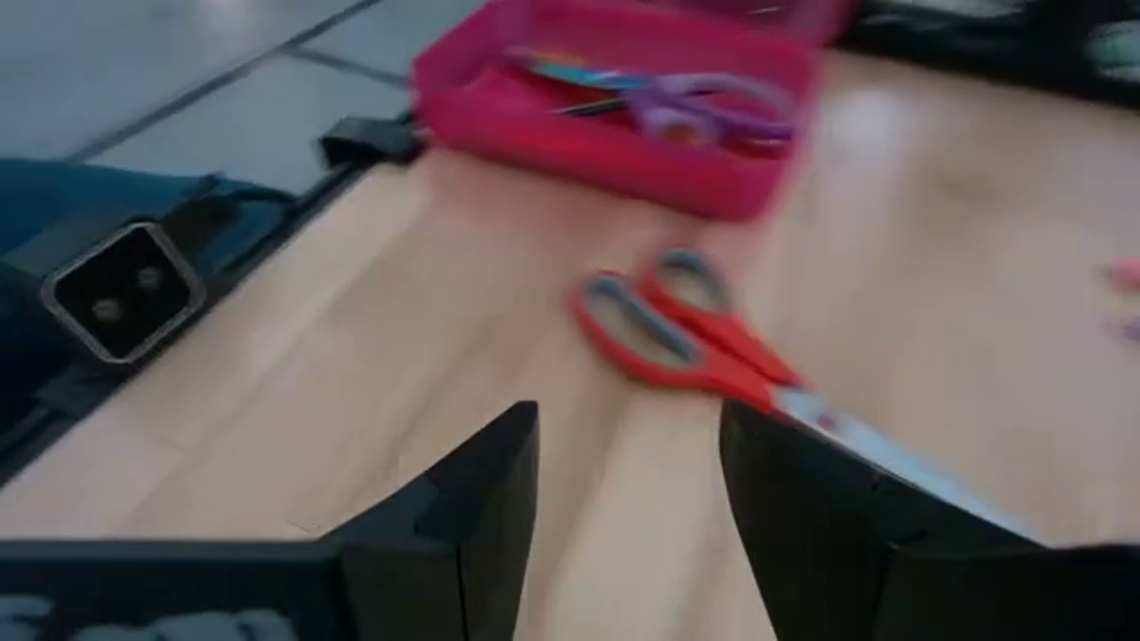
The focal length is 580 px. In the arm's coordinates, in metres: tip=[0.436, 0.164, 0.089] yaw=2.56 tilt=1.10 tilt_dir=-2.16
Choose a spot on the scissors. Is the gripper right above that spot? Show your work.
Scissors: pixel (679, 116)
Spot straight below the gripper: (598, 591)
Offset right in the picture ≈ 0.049 m
Offset up in the picture ≈ 0.235 m
Picture right, in the arm's axes = (cos(yaw), sin(yaw)) = (cos(2.56), sin(2.56)) = (-0.836, 0.549)
Picture up, in the arm's axes = (-sin(yaw), cos(yaw)) = (-0.549, -0.836)
Move = offset right × picture right + offset up × picture up = 0.049 × (-0.836, 0.549) + 0.235 × (-0.549, -0.836) = (-0.170, -0.170) m
Target = tip + move = (0.436, 0.164) + (-0.170, -0.170) = (0.266, -0.006) m
Length of the move = √((-0.170)² + (-0.170)²) = 0.240 m
Lined up (within 0.02 m)? 0.240 ≥ 0.02, so no
